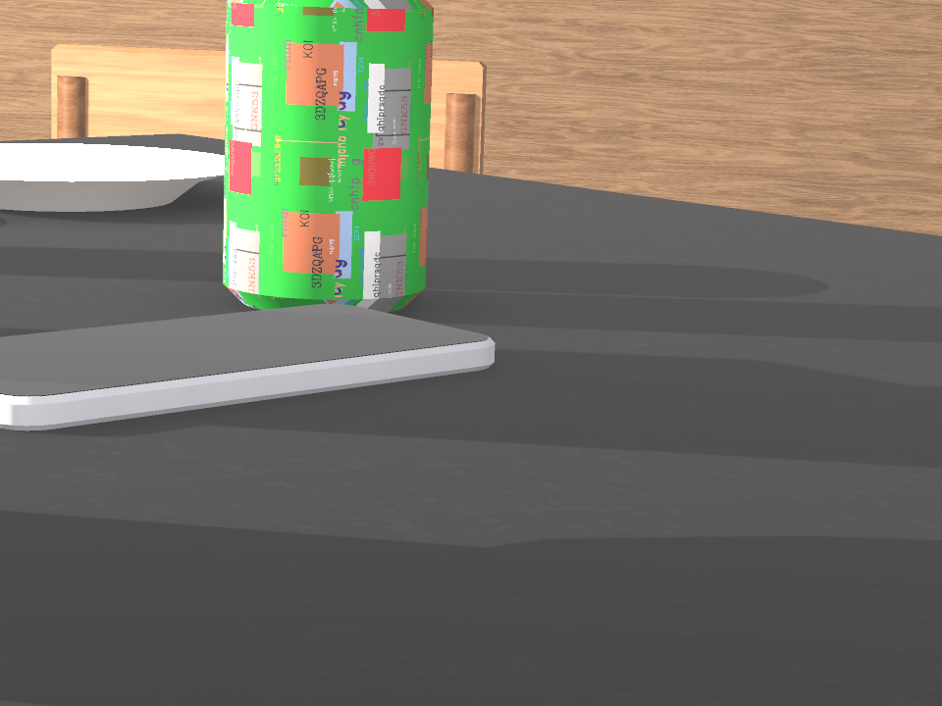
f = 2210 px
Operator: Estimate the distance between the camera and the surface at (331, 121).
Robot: Approximately 0.673 m.
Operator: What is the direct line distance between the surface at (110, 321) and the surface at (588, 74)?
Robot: Approximately 2.352 m.
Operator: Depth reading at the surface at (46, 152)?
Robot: Approximately 1.040 m.
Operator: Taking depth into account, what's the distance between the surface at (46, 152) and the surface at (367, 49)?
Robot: Approximately 0.405 m.
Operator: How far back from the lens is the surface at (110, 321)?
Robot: Approximately 0.667 m.
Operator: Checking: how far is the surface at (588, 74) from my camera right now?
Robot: Approximately 2.974 m.
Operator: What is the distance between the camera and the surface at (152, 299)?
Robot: Approximately 0.709 m.
